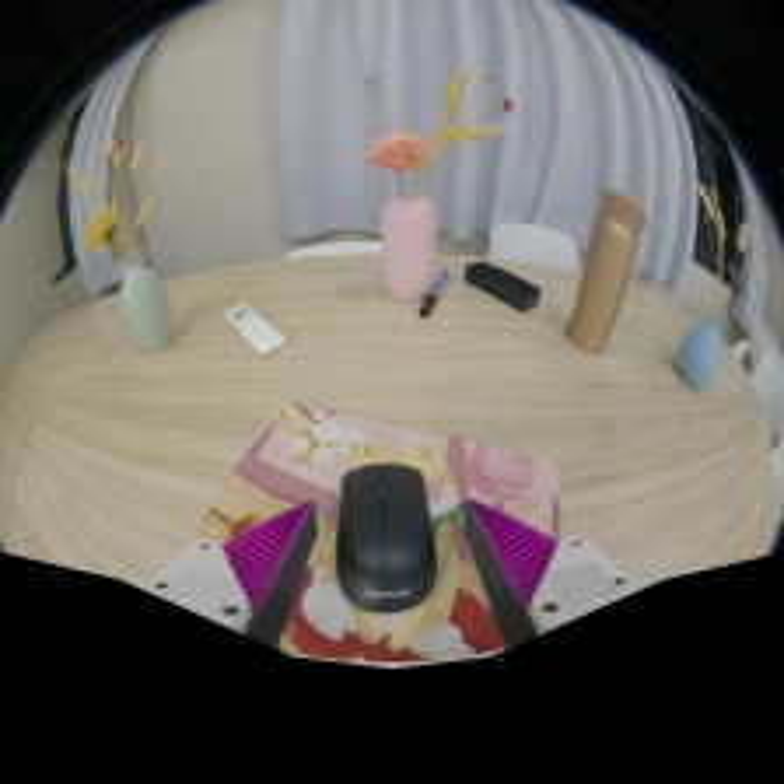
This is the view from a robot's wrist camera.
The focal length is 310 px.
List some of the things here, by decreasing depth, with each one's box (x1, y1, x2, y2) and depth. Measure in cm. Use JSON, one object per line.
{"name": "white chair", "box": [490, 224, 578, 273], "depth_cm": 84.4}
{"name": "black case", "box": [466, 262, 539, 312], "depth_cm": 43.4}
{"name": "white remote control", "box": [224, 304, 287, 354], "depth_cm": 36.5}
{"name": "pink vase", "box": [382, 196, 438, 301], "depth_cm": 33.2}
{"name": "green vase", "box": [119, 262, 175, 350], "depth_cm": 28.6}
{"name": "artificial flower", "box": [364, 133, 427, 172], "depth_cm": 25.1}
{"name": "colorful mouse pad", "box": [200, 402, 560, 665], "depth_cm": 24.0}
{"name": "brown bottle", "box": [567, 189, 648, 354], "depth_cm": 22.0}
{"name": "black computer mouse", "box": [336, 462, 438, 612], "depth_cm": 14.5}

